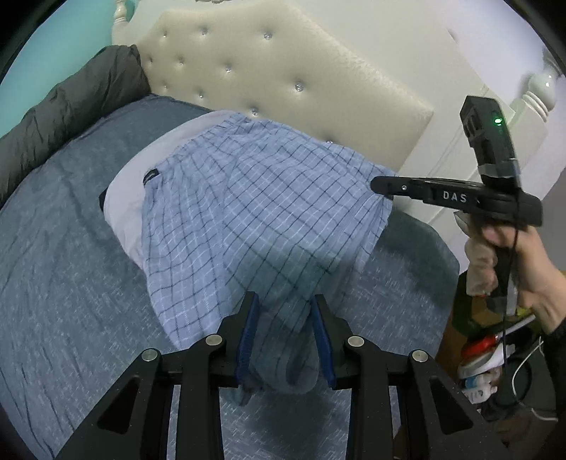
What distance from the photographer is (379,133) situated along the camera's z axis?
1.092 ft

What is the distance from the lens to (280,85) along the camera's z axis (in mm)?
357

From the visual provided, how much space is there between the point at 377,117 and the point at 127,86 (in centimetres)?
73.0

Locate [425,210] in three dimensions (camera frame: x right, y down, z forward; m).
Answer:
(0.297, -0.071, 0.393)

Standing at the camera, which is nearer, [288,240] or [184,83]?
[288,240]

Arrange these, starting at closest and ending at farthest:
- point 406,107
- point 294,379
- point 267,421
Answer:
point 294,379 → point 267,421 → point 406,107

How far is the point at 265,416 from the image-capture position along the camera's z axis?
192 millimetres

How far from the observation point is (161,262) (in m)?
0.145

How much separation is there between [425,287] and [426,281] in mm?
12

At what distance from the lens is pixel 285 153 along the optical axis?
20.9 centimetres

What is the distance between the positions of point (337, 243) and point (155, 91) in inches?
31.61

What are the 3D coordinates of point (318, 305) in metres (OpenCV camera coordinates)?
(0.017, 0.031, 0.106)

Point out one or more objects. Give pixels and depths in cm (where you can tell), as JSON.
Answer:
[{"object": "blue bed sheet", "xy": [71, 283]}, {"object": "tufted headboard", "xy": [247, 63], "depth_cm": 34.7}]

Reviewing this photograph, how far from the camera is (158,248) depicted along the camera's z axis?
0.503ft

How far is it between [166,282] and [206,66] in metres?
0.541

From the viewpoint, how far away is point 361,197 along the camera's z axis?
0.586 ft

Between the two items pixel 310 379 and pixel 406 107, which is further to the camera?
pixel 406 107

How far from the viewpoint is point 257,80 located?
1.209 ft
